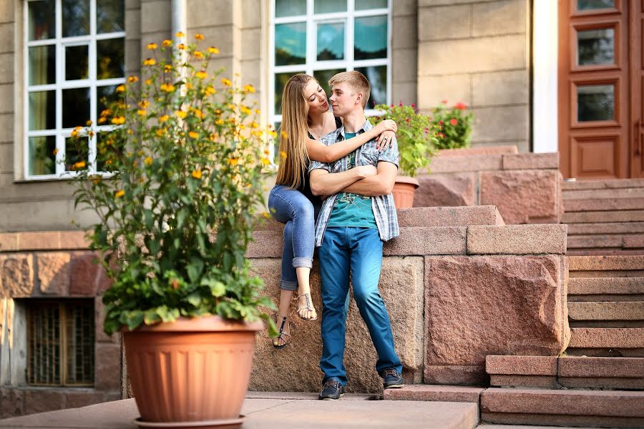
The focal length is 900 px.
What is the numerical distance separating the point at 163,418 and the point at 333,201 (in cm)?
170

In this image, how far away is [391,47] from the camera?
9.18m

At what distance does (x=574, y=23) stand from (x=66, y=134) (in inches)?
222

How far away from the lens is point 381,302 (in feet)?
15.1

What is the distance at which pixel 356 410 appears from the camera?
4.14m

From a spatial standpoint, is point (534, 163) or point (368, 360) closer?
point (368, 360)

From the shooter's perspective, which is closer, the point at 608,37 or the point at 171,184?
the point at 171,184

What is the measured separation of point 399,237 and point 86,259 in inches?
178

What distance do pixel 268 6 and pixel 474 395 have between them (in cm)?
612

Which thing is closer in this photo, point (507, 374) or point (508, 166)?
point (507, 374)

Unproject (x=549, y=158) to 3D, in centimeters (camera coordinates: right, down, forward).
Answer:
(185, -46, 730)

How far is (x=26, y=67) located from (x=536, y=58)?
5712 mm

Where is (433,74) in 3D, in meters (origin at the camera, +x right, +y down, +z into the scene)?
(1.09, -1.37, 8.74)

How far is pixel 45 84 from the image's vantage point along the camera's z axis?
33.8 ft

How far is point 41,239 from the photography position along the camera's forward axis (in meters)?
8.76

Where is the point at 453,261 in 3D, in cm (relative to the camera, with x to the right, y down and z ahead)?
(71, 25, 488)

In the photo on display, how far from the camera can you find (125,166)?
3.59 meters

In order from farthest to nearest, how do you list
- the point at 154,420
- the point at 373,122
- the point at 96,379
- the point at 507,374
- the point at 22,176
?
the point at 22,176, the point at 96,379, the point at 373,122, the point at 507,374, the point at 154,420

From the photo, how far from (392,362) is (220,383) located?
4.52 ft

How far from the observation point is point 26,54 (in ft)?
33.9

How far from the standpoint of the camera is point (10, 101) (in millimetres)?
10227

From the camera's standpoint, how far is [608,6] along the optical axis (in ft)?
29.2

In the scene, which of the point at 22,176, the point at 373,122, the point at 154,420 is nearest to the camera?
the point at 154,420
